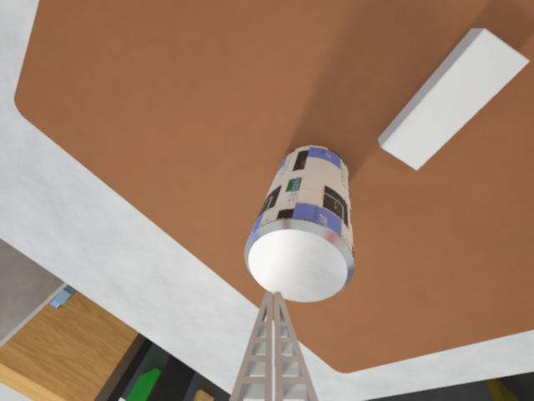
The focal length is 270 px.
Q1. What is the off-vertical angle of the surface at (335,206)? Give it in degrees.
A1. 0 degrees

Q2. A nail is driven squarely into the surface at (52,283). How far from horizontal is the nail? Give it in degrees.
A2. 0 degrees

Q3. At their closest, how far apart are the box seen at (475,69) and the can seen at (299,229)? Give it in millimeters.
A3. 33 mm

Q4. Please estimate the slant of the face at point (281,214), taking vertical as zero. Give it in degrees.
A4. 0 degrees

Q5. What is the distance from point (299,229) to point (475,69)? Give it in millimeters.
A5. 155 mm

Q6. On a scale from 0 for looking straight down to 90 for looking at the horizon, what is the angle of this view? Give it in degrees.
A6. 34 degrees

